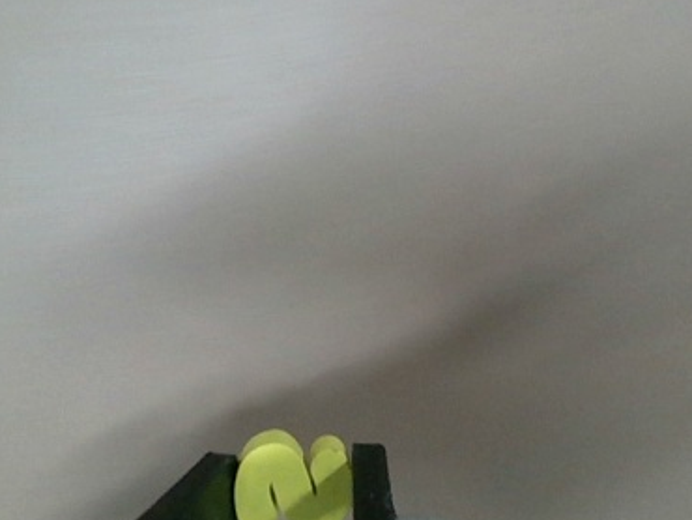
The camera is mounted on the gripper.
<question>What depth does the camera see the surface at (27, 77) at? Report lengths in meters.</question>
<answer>Roughly 0.190 meters</answer>
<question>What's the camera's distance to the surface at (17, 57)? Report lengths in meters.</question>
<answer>Roughly 0.189 meters</answer>
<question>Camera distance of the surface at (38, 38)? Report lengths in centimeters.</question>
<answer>Roughly 18.9 centimeters</answer>
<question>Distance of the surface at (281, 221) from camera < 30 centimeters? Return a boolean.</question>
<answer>True</answer>
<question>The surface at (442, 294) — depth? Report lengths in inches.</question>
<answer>Roughly 8.1 inches</answer>
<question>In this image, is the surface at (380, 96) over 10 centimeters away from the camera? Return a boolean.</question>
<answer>True</answer>
